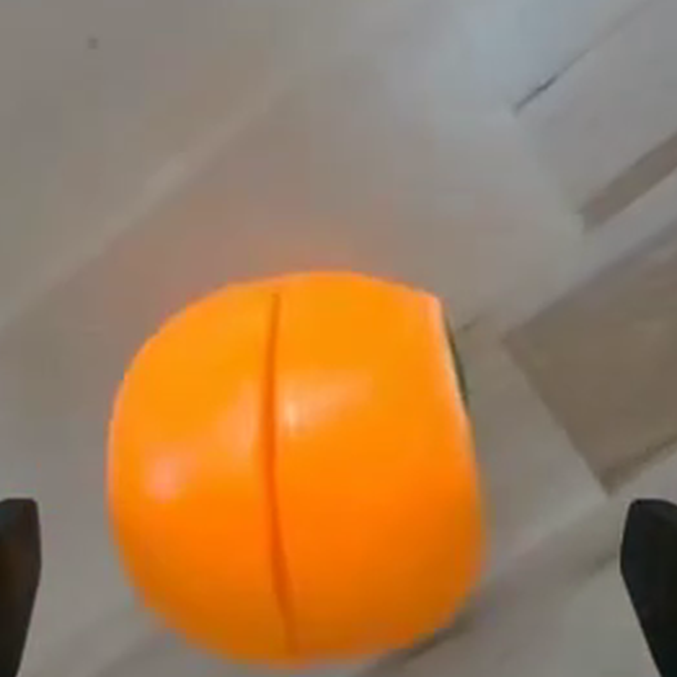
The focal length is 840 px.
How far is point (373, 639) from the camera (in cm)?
10.7
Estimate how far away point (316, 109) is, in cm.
12.5
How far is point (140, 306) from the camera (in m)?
0.132
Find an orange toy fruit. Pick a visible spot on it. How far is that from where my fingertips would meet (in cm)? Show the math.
Where the fingertips would meet: at (353, 544), depth ~ 11.0 cm
Orange toy fruit: at (295, 466), depth ~ 9.7 cm
Ahead = object depth - fingertip depth = 9.7 - 11.0 = -1.3 cm
Right of the fingertips ~ -0.8 cm
Down from the fingertips ~ -1.1 cm
Total distance = sqrt(ahead**2 + right**2 + down**2) = sqrt((-1.3)**2 + (-0.8)**2 + (-1.1)**2) = 1.9 cm
